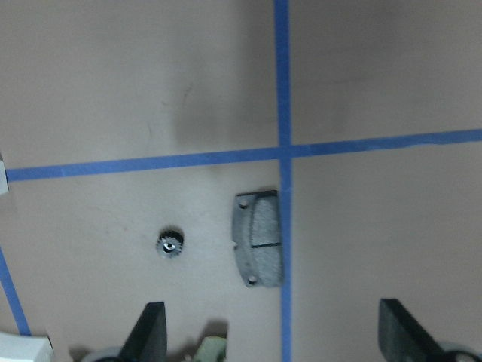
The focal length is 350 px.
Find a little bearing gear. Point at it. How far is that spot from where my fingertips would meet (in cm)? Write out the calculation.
Where the fingertips would meet: pixel (270, 307), depth: about 16.0 cm
Little bearing gear: pixel (169, 241), depth: about 30.5 cm
Forward = object depth - fingertip depth = 30.5 - 16.0 = 14.5 cm
Right of the fingertips: about -7.6 cm
Down from the fingertips: about -0.6 cm
Distance = sqrt(forward^2 + right^2 + down^2) = sqrt(14.5^2 + (-7.6)^2 + (-0.6)^2) = 16.4 cm
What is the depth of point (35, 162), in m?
0.28
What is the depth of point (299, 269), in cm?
32.7
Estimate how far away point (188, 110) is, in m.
0.27
